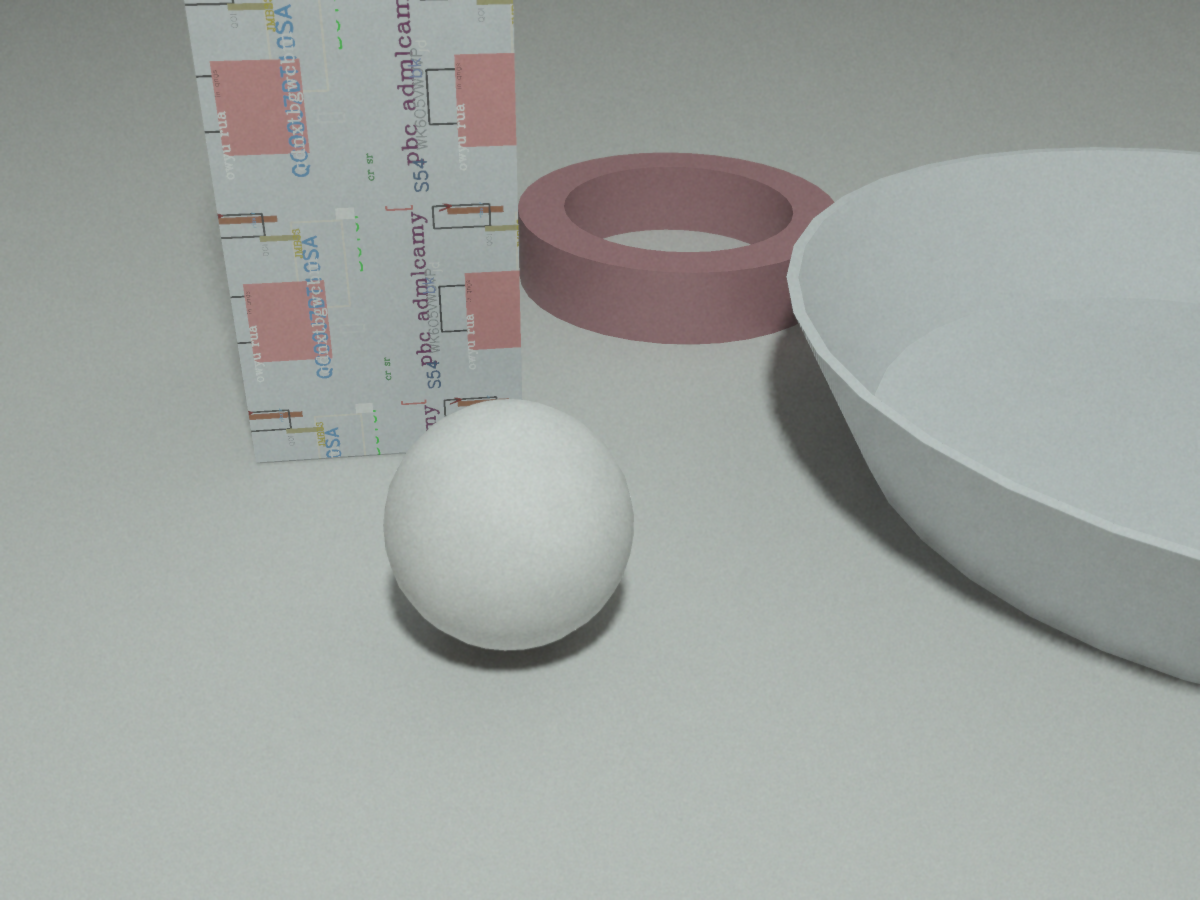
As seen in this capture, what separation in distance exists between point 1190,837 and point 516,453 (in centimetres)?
14.2

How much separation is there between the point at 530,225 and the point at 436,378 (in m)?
0.10

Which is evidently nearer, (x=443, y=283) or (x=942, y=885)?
(x=942, y=885)

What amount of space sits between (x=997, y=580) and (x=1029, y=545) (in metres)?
0.03

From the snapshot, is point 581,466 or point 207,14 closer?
point 581,466

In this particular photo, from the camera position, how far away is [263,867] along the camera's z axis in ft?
0.73

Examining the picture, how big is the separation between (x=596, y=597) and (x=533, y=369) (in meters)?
0.14

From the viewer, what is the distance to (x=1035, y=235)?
16.23 inches

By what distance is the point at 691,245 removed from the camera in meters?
0.46

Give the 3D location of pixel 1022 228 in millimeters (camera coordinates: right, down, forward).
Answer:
(136, -71, 411)

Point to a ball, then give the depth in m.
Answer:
(508, 524), 0.241 m

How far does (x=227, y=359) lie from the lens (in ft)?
1.25

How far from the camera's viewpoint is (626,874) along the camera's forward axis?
0.22 m

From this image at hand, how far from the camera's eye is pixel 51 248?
448 mm

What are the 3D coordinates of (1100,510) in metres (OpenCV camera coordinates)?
(0.122, 0.015, 0.312)

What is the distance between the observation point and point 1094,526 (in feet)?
0.78

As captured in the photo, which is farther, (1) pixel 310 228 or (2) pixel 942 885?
(1) pixel 310 228

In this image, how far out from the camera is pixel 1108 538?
23.7 centimetres
